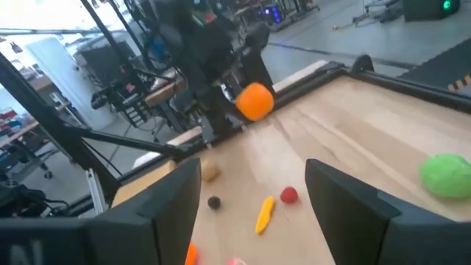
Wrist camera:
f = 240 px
Prompt: If the orange ball at pixel (254, 100) and the green ball at pixel (445, 169) are sorted by x with reverse=False, which ends up last, the green ball at pixel (445, 169) or the orange ball at pixel (254, 100)?
Response: the green ball

Prompt: Sliding the green ball at pixel (445, 169) away from the orange ball at pixel (254, 100)? Push it left or right, as the camera sees it?
Response: right

